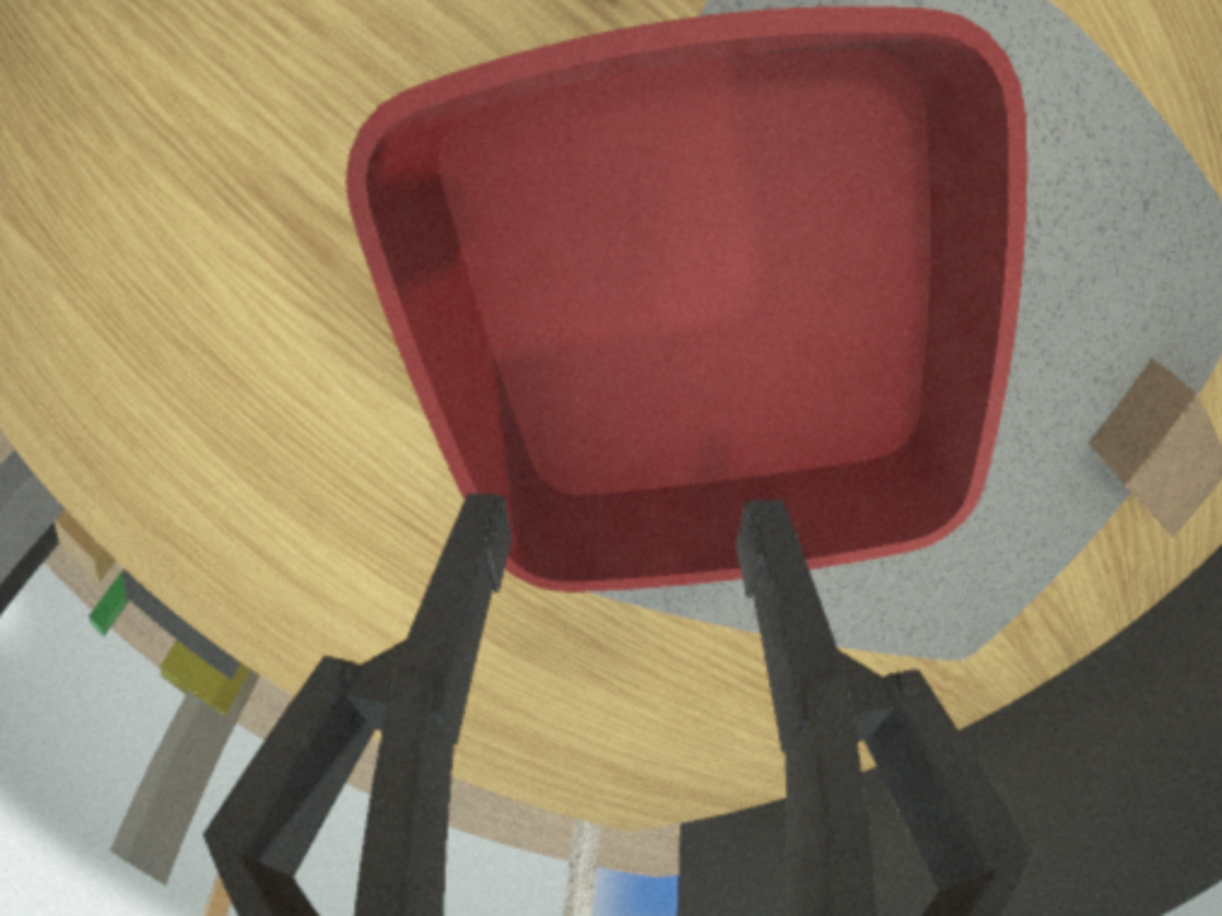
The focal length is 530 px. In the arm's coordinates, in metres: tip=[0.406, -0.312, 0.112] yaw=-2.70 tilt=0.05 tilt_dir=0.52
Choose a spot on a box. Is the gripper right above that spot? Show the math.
Box: at (1162, 447)
Going straight down, the gripper lands at: (636, 406)
Error right in the picture ≈ 0.205 m
Error up in the picture ≈ 0.009 m (as if seen from straight overhead; perspective puts the point's pixel below the landing spot)
Picture right, in the arm's axes = (cos(yaw), sin(yaw)) = (cos(-2.70), sin(-2.70)) = (-0.904, -0.427)
Picture up, in the arm's axes = (-sin(yaw), cos(yaw)) = (0.427, -0.904)
Move = error right · picture right + error up · picture up = 0.205 · (-0.904, -0.427) + 0.009 · (0.427, -0.904) = (-0.181, -0.096) m
Target = tip + move = (0.406, -0.312) + (-0.181, -0.096) = (0.225, -0.408) m
Length of the move = √((-0.181)² + (-0.096)²) = 0.205 m
Lined up (within 0.02 m)? 0.205 ≥ 0.02, so no
